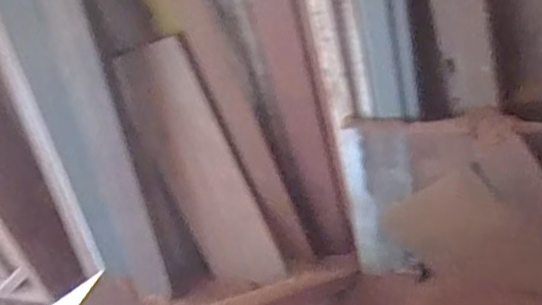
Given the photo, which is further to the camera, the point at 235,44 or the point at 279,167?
the point at 279,167

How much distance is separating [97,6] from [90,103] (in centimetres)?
20.6

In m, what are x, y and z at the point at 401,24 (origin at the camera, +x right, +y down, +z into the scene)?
(0.282, -0.275, 1.305)

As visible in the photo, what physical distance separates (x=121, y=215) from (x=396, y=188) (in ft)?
2.120

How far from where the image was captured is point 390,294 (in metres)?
1.453

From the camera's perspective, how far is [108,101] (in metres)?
1.316

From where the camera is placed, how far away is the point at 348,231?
153.5 cm

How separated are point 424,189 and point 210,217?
21.19 inches

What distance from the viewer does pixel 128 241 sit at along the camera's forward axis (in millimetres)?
1481

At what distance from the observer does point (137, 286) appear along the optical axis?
5.016ft

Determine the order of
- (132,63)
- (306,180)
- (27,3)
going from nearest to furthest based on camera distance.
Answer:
(27,3), (132,63), (306,180)

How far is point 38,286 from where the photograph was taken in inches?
68.50

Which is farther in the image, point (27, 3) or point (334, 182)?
point (334, 182)

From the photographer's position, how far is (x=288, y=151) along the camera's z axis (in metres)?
1.456

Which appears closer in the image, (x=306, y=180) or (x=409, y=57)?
(x=409, y=57)

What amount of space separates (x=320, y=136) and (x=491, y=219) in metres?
0.426

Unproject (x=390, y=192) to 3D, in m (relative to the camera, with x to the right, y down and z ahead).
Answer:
(0.273, 0.091, 1.380)

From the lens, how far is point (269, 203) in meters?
1.494

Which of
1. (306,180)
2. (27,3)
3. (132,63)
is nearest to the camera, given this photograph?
(27,3)

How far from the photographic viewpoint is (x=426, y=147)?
1303 millimetres

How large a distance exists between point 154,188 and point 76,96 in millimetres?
327

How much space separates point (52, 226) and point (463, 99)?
3.658 feet

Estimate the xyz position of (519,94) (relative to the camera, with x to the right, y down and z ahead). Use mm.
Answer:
(536, -125, 1301)
